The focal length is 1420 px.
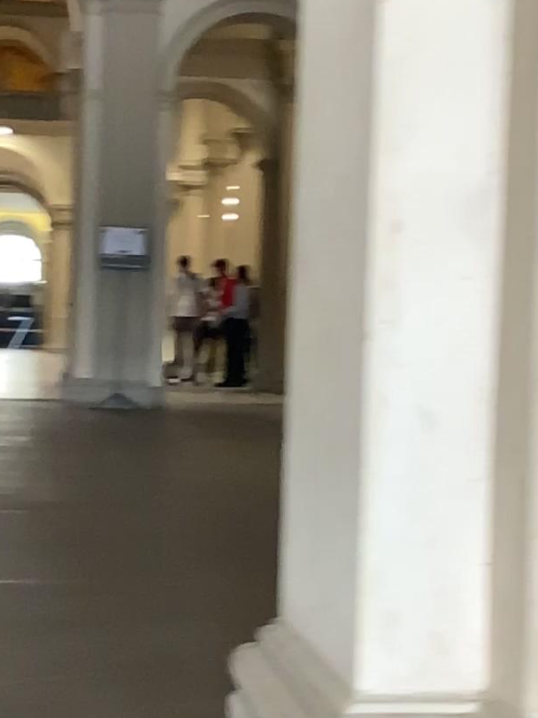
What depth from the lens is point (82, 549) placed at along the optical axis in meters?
4.75

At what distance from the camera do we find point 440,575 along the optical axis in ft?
6.48

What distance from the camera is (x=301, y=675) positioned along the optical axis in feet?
7.18

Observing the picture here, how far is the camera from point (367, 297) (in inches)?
76.9

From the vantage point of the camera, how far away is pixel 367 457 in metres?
1.95

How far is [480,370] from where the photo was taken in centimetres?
196

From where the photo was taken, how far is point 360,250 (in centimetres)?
196

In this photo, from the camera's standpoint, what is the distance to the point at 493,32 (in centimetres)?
197

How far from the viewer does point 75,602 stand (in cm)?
389
